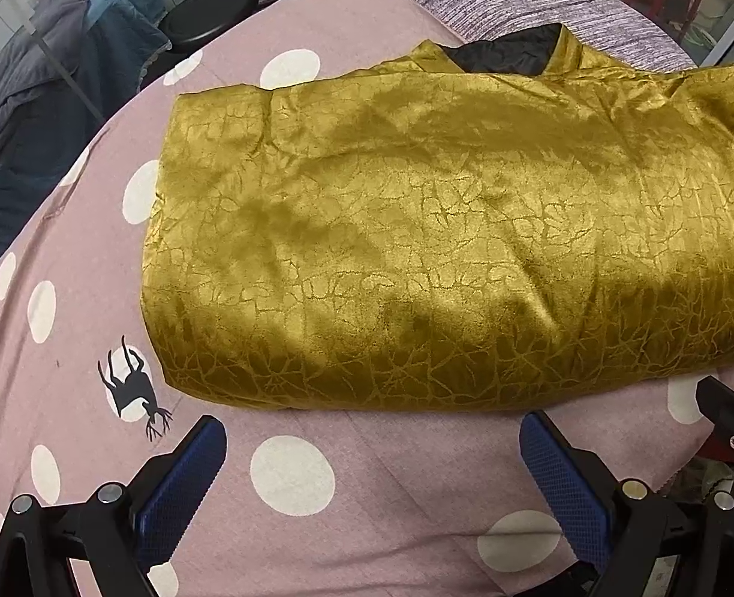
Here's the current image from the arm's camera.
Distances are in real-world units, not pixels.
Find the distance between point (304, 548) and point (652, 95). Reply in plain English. The Euclidean distance from point (304, 548) to point (652, 95) measures 411 mm.
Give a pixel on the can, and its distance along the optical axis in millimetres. I can't find the can in this picture.
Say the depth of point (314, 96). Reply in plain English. From the viewpoint of this photo, point (314, 96) is 219 mm away.
